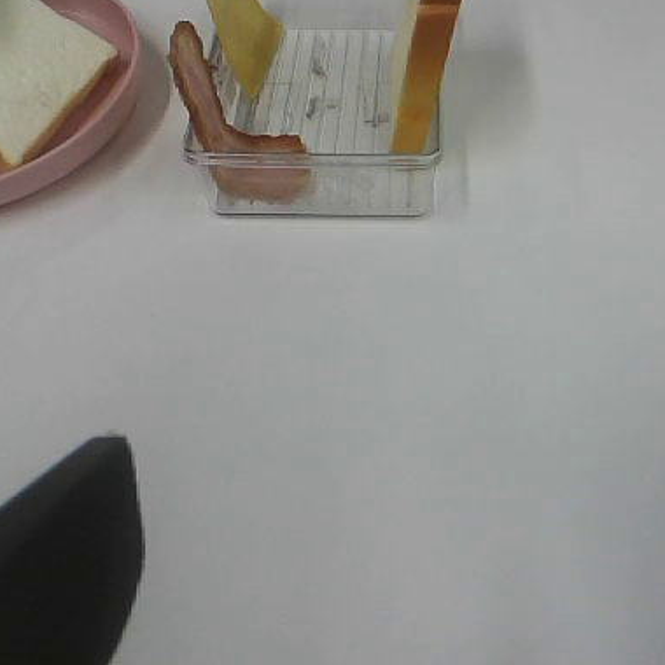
Question: How far ahead of your fingertips is the pinched strip located at <280, 184>, counting only the way the gripper faces in cm? Answer in JSON.
Answer: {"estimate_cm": 34.5}

Question: How much do the fingers need to go left or right to get in line with the pinched strip located at <280, 184> in cm? Answer in JSON. Positive means right.
Answer: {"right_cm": -5.7}

